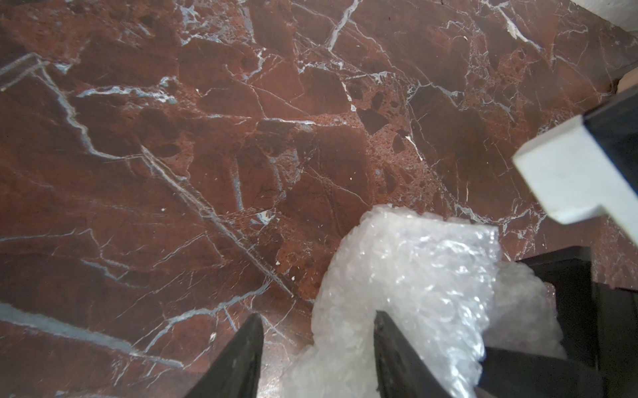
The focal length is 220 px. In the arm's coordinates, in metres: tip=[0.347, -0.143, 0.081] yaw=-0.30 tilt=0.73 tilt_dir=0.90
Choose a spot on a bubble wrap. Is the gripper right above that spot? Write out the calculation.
Bubble wrap: at (414, 275)
Spot straight below the gripper: (286, 292)
Offset right in the image: about 0.043 m
Offset up in the image: about 0.019 m
Image right, in the arm's axes = (cos(yaw), sin(yaw)) = (cos(-0.30), sin(-0.30)) = (0.955, -0.296)
Image up, in the arm's axes = (-sin(yaw), cos(yaw)) = (0.296, 0.955)
Move = offset right * image right + offset up * image up = 0.043 * (0.955, -0.296) + 0.019 * (0.296, 0.955) = (0.047, 0.005) m
New position = tip + move = (0.347, -0.143) + (0.047, 0.005) = (0.394, -0.138) m
Length of the move = sqrt(0.047^2 + 0.005^2) = 0.047 m
Lined up (within 0.02 m)? 0.047 >= 0.02, so no
